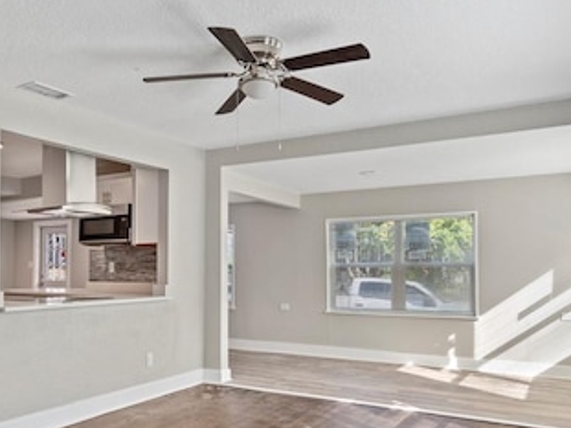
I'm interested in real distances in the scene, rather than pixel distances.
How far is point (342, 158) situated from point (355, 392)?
8.12ft

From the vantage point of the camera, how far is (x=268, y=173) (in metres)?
6.64

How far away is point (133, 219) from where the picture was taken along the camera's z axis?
19.2 ft

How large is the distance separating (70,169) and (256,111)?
7.87 ft

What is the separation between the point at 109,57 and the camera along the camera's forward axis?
11.5 ft

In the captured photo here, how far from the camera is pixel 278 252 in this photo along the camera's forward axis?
8604mm

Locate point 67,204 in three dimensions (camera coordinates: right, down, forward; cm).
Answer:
(-241, -9, 568)

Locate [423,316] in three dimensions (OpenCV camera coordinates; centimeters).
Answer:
(189, 146, 746)

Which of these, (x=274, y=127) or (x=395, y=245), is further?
(x=395, y=245)

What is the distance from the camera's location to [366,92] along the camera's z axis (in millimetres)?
4302

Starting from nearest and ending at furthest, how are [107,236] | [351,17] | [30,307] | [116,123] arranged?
[351,17]
[30,307]
[116,123]
[107,236]

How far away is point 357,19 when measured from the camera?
10.2ft

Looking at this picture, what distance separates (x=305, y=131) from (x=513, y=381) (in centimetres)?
385

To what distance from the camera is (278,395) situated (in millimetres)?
5323

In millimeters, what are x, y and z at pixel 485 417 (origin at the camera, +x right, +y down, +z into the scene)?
(1740, 1800, 4637)

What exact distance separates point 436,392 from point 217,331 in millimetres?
2454

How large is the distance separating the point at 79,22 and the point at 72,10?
0.14 m

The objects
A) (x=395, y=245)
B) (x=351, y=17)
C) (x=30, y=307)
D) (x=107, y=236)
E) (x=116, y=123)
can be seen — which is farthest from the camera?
(x=395, y=245)

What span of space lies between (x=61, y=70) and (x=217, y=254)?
9.28 feet

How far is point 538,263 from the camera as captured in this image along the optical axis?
22.5 feet

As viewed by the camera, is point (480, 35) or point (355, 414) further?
point (355, 414)

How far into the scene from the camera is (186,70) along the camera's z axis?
3.76 m

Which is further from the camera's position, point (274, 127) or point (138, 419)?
point (274, 127)
